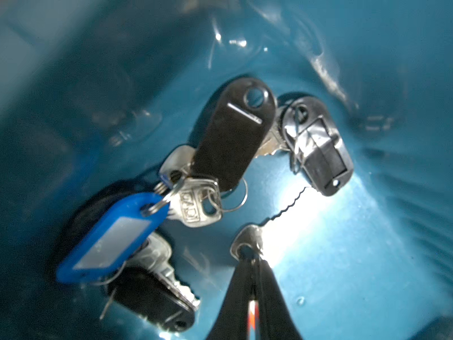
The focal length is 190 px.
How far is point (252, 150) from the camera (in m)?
0.078
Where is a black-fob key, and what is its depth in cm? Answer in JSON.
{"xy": [243, 116], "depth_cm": 7.4}
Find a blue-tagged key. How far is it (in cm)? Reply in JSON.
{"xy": [124, 226], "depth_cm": 7.2}
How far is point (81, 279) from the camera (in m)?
0.074
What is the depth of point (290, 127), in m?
0.080
